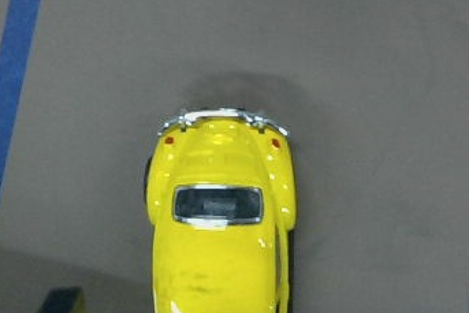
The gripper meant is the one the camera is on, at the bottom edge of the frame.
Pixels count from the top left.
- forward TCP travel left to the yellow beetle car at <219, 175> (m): 0.031
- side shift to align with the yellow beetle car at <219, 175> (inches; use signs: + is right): -0.6
